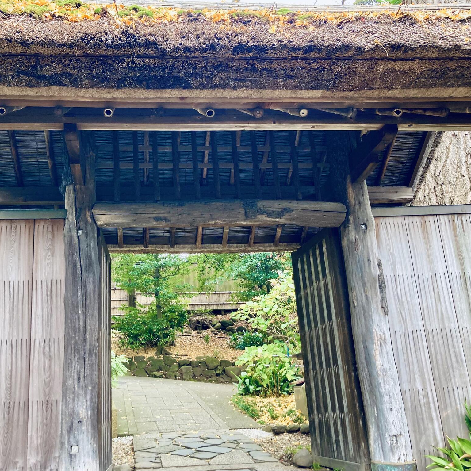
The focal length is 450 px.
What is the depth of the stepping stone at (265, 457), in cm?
538.7
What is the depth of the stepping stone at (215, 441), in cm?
618.8
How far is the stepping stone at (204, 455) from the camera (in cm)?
545.3
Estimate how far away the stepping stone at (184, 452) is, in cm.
561.3
